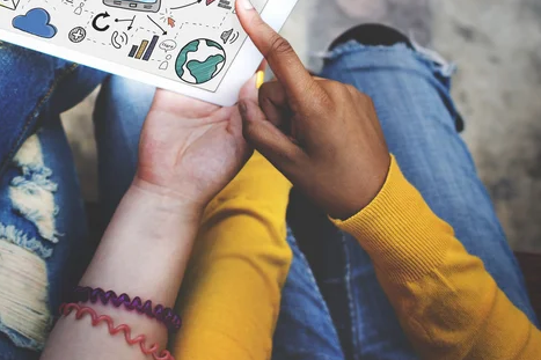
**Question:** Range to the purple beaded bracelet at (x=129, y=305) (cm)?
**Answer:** Estimated at 62.1cm.

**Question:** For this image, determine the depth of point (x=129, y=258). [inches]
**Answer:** It's about 25.2in away.

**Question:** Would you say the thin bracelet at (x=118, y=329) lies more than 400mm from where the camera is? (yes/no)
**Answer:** Yes

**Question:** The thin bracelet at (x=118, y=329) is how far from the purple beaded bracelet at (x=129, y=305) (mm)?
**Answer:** Around 18mm.

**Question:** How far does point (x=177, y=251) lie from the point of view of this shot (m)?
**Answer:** Depth: 0.649m.

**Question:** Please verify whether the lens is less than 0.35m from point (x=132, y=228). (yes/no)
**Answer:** No

